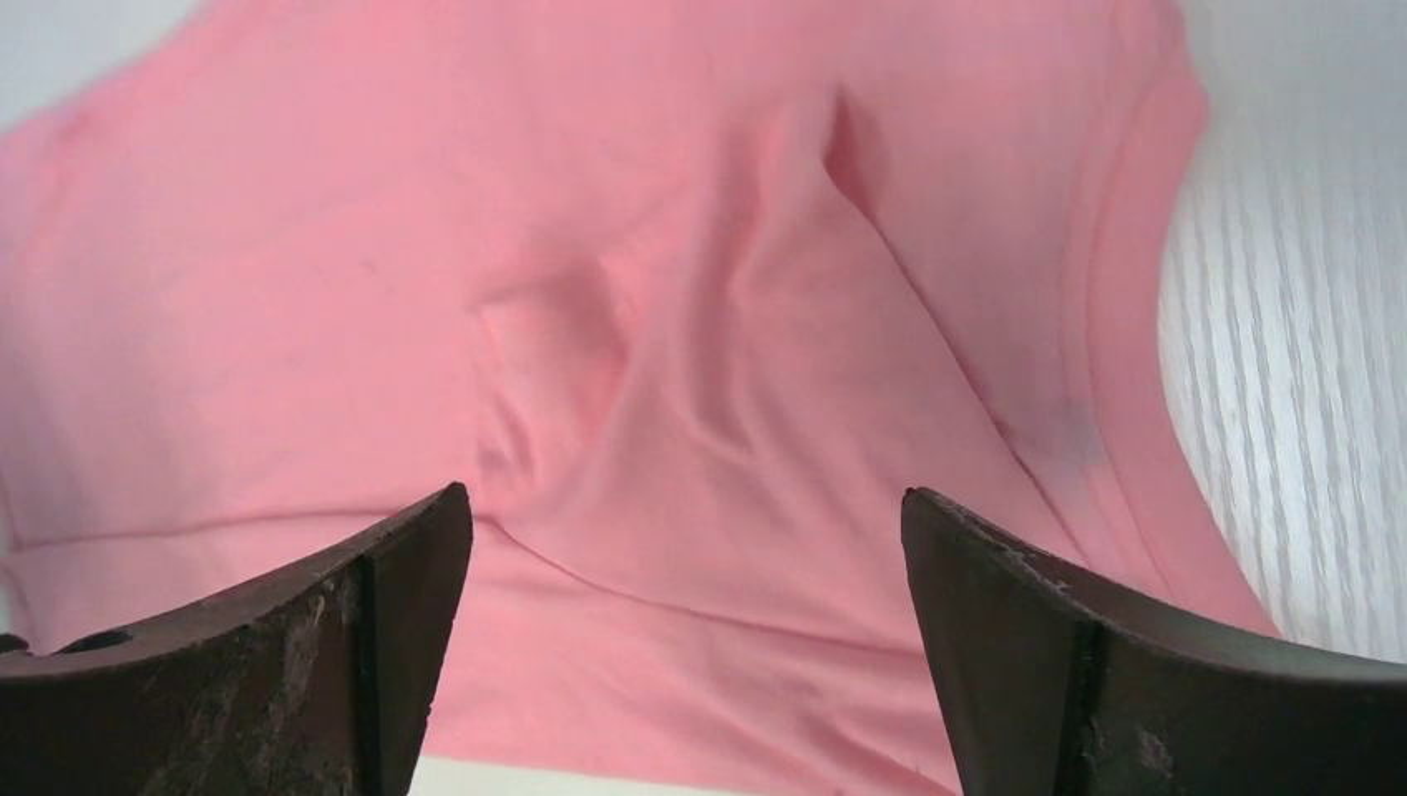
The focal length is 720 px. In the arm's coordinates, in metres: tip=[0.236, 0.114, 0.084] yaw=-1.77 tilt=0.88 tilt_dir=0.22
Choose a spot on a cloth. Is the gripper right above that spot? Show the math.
Cloth: pixel (697, 415)
Spot straight below the gripper: (792, 455)
Error right in the picture ≈ -0.031 m
Error up in the picture ≈ 0.010 m
Picture right, in the arm's axes = (cos(yaw), sin(yaw)) = (cos(-1.77), sin(-1.77)) = (-0.198, -0.980)
Picture up, in the arm's axes = (-sin(yaw), cos(yaw)) = (0.980, -0.198)
Move = error right * picture right + error up * picture up = -0.031 * (-0.198, -0.980) + 0.010 * (0.980, -0.198) = (0.016, 0.028) m
Goal = tip + move = (0.236, 0.114) + (0.016, 0.028) = (0.252, 0.142) m
Length of the move = sqrt(0.016^2 + 0.028^2) = 0.032 m
Lined up (within 0.02 m)? 0.032 >= 0.02, so no
